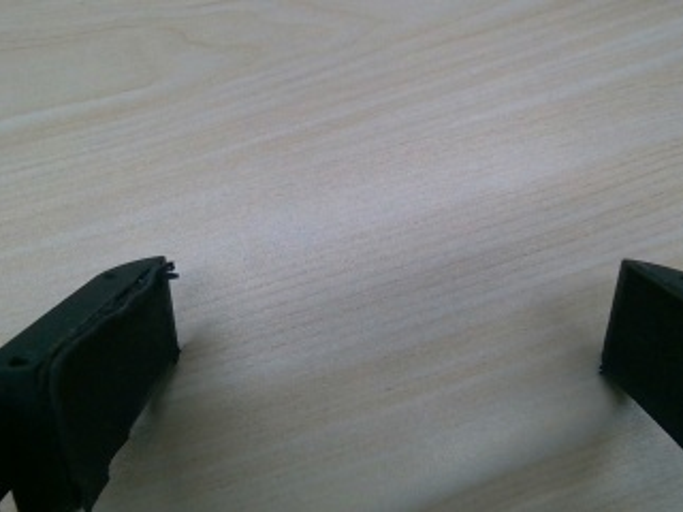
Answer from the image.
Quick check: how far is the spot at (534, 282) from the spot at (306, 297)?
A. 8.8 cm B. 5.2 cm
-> B
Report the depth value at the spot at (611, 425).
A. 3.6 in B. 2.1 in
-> A
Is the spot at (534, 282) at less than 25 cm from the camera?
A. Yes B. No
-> A
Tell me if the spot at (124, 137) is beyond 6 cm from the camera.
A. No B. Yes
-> B
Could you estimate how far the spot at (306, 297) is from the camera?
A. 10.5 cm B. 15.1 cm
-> A
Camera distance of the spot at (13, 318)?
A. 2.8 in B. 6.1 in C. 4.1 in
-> C
